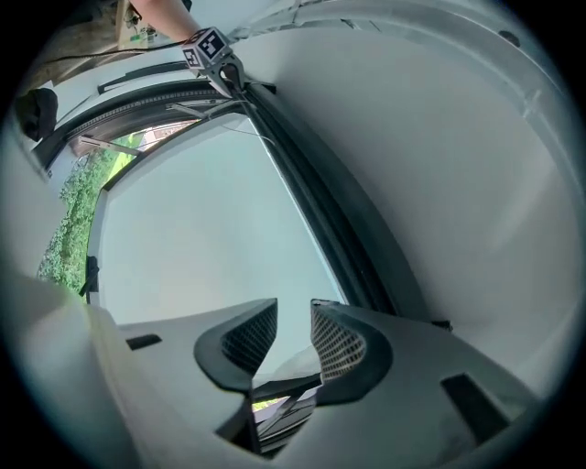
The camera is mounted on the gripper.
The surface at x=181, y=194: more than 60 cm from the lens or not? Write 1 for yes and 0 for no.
0

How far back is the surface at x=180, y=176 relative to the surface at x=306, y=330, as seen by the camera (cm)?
10.8 cm.

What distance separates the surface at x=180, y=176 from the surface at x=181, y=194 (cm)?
Approximately 7.9 cm.

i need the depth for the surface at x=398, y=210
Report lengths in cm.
Close to 22.7 cm.

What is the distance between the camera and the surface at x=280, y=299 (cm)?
25.2 cm or so.

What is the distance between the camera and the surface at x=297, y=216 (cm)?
Somewhere near 31.6 cm.

